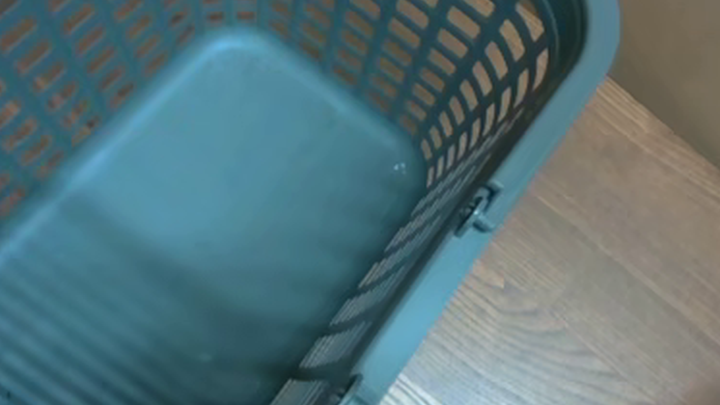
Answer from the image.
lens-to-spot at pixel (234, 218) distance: 21 inches.
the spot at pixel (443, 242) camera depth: 11 inches.
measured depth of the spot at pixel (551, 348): 21 inches.
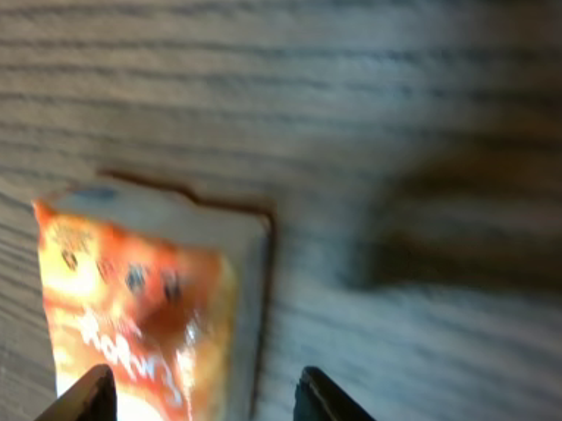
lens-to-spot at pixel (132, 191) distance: 5 inches.
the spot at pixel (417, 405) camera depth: 5 inches.
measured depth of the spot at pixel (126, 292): 4 inches.
